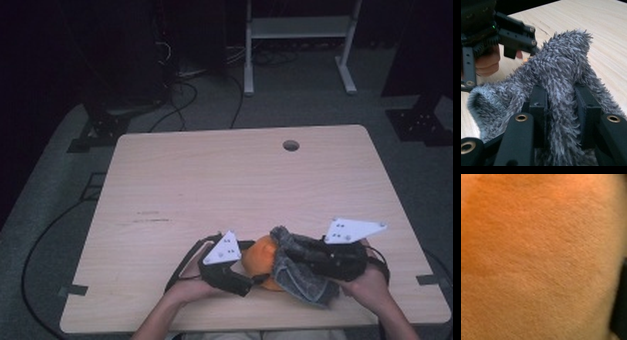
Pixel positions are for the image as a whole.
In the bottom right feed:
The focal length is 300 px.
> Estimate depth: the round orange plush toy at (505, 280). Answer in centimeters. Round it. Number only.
7
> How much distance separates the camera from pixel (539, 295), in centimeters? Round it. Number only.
7
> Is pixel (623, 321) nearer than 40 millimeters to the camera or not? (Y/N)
N
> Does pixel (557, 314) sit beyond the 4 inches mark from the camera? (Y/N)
N
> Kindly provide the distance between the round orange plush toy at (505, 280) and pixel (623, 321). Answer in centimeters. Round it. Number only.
4
